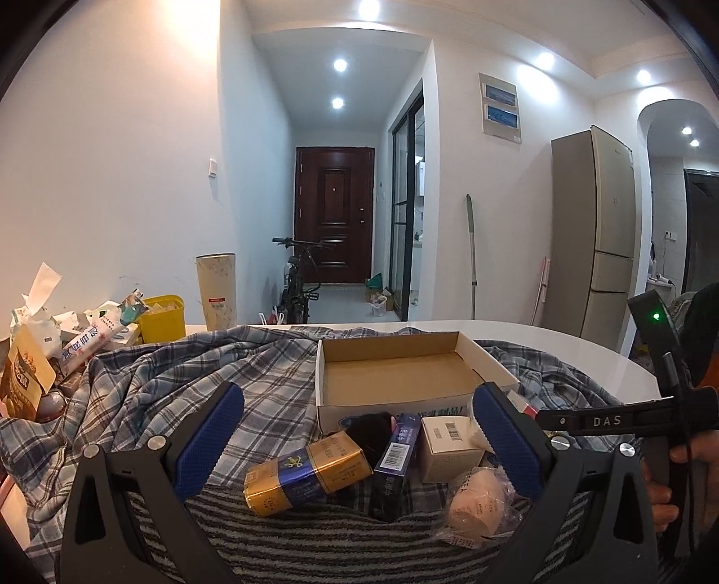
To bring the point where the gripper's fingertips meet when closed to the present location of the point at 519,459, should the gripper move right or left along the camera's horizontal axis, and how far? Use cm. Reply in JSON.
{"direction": "right", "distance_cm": 5.1}

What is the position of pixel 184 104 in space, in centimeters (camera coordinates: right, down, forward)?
(-70.9, -80.5, 72.7)

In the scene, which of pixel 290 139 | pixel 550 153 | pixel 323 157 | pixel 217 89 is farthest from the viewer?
pixel 323 157

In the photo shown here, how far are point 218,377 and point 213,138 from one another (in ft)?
4.305

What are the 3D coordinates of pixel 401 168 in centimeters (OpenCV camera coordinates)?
(45.8, -147.6, 273.9)

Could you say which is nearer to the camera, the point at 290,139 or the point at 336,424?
the point at 336,424

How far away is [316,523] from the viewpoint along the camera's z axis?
0.138 m

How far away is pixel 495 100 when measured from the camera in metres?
1.331

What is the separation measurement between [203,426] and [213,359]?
1.046ft

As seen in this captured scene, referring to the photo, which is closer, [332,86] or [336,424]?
[336,424]

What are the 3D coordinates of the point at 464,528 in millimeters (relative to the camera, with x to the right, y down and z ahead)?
(69, 148, 127)

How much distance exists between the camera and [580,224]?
51.73 inches

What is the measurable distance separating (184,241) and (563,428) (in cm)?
127.0

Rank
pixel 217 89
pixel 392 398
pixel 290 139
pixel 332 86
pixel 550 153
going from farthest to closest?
pixel 290 139 → pixel 332 86 → pixel 550 153 → pixel 217 89 → pixel 392 398

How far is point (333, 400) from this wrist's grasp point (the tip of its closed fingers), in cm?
22.4

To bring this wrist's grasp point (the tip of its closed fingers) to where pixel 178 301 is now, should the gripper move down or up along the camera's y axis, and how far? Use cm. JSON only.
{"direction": "up", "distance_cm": 3.9}

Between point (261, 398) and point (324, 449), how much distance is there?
0.179 meters

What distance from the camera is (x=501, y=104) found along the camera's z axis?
4.392ft

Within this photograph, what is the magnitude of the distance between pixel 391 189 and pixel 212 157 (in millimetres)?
2405

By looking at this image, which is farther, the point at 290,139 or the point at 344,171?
the point at 344,171

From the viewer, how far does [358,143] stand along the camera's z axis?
3.740 meters

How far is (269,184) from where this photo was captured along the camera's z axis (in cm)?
239.4

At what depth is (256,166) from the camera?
1.910m

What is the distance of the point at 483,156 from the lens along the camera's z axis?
145.3 cm

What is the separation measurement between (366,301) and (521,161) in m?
2.463

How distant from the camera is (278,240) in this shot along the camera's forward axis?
200.4 centimetres

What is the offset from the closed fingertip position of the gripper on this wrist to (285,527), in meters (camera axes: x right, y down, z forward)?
(-0.048, 0.112, 0.002)
